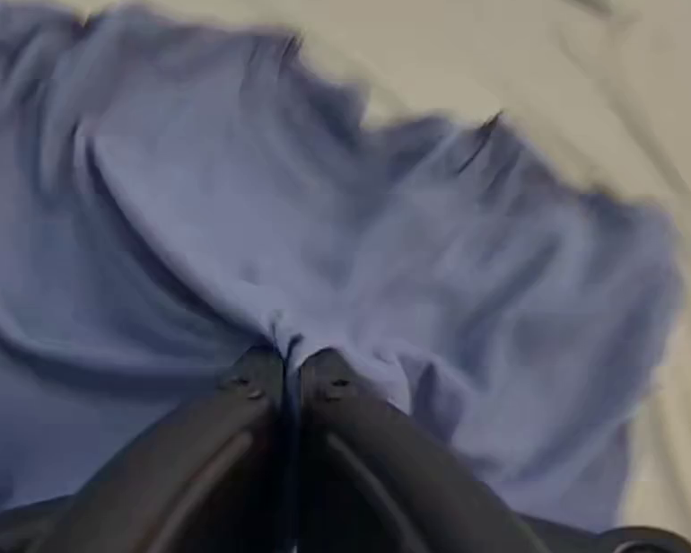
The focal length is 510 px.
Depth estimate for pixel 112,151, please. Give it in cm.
22.2
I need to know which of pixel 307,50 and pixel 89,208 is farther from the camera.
pixel 307,50
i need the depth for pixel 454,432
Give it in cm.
20.5
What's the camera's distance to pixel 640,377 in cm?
24.2
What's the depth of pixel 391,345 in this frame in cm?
21.9
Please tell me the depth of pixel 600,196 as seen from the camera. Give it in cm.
30.9
